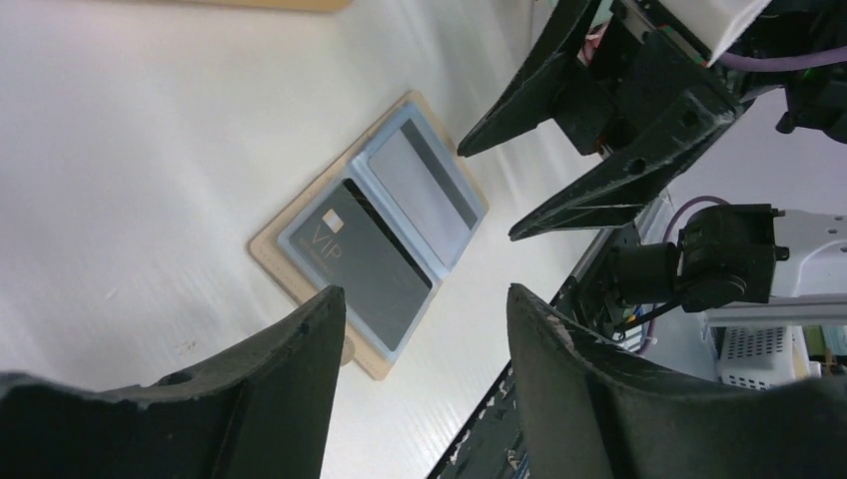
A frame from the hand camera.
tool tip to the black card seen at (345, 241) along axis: 6.4 cm.
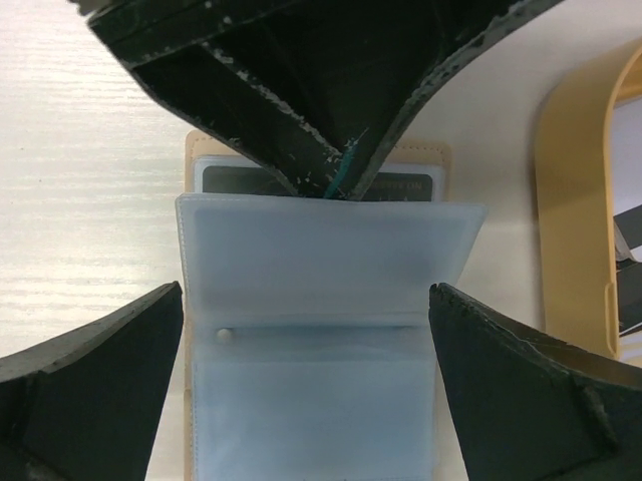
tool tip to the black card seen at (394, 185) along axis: 3.9 cm.
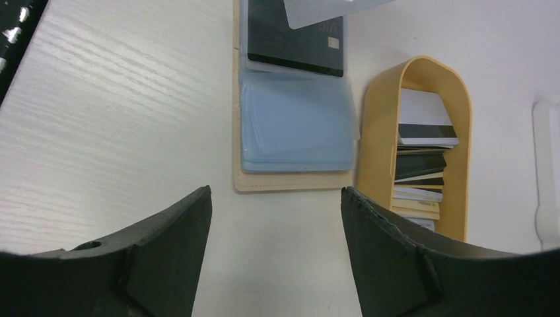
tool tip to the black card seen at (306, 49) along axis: 12.5 cm.
